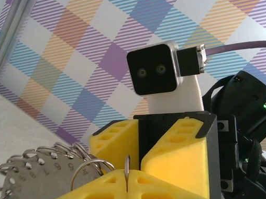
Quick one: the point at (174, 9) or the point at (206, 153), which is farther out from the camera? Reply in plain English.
As for the point at (206, 153) and the point at (174, 9), the farther away is the point at (174, 9).
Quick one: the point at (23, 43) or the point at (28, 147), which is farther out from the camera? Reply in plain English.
As for the point at (28, 147) and the point at (23, 43), the farther away is the point at (23, 43).
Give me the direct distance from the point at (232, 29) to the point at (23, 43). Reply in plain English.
The distance from the point at (232, 29) to the point at (23, 43) is 63.7 centimeters.
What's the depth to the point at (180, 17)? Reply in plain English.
The estimated depth of the point at (180, 17) from the camera is 58.0 centimeters.
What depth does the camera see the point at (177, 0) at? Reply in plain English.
From the viewpoint of this photo, the point at (177, 0) is 56.9 centimeters away.
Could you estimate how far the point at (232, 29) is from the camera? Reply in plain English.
Measured from the camera, the point at (232, 29) is 57.0 centimeters away.
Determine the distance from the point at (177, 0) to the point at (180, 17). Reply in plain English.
The segment joining the point at (177, 0) and the point at (180, 17) has a length of 4.4 centimeters.
